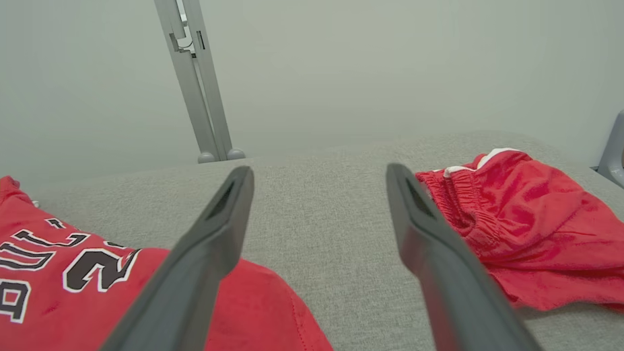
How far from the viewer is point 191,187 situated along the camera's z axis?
1.311ft

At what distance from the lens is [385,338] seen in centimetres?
22.8

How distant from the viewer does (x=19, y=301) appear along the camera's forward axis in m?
0.229

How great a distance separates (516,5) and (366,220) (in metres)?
0.603

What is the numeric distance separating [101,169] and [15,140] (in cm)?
19.1

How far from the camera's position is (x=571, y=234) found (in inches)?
9.69

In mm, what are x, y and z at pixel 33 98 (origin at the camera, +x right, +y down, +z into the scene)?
(-584, -160, 661)

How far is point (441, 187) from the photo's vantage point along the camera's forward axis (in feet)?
1.031

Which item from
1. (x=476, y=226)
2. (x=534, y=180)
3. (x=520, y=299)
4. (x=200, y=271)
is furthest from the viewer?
(x=534, y=180)

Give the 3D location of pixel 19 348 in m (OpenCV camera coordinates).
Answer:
(-0.188, 0.112, 0.210)

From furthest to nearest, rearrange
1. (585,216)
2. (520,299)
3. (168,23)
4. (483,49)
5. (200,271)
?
(483,49) → (168,23) → (585,216) → (520,299) → (200,271)

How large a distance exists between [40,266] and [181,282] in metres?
0.259

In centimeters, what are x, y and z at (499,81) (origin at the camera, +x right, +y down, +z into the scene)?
(40.8, -20.6, 71.5)

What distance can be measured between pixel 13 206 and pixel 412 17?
674 mm

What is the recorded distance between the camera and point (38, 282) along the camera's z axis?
23.9 centimetres

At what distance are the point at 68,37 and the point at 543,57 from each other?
969 millimetres

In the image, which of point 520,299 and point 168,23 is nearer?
point 520,299

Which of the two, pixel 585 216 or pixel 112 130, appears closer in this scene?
pixel 585 216

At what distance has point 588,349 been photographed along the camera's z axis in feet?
0.705

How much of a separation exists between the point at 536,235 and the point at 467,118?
582mm

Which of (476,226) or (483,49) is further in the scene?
(483,49)

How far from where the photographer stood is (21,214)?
0.312 meters

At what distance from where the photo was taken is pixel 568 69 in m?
0.710
